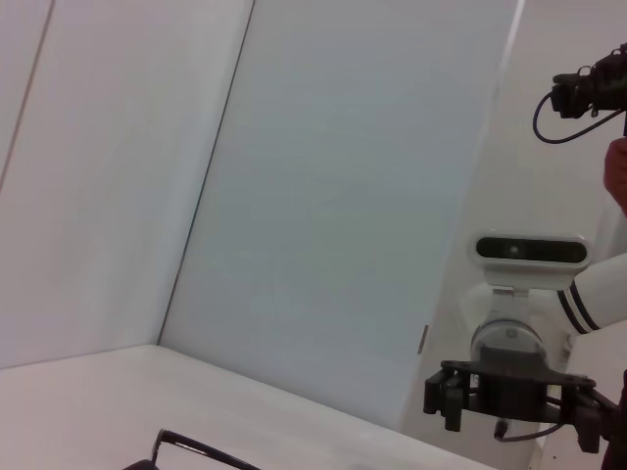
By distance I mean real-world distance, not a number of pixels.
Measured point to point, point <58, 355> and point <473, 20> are 28 in apart.
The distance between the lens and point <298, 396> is 35 in.
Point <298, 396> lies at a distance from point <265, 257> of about 9 in.
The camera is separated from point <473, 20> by 34 in.
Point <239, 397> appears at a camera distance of 32 in.
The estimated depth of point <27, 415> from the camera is 22 in.
